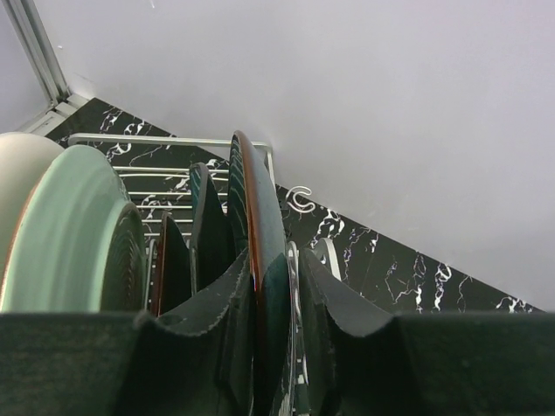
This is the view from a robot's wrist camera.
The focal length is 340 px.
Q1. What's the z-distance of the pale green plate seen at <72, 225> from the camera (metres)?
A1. I'd estimate 0.142 m.

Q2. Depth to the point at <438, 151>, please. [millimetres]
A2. Looks like 441 mm.

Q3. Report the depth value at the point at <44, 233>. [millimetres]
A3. About 129 mm from the camera.

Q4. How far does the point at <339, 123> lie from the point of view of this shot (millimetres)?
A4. 472 mm or so.

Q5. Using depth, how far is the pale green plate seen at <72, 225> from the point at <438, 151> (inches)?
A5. 16.8 in

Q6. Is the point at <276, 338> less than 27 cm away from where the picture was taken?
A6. yes

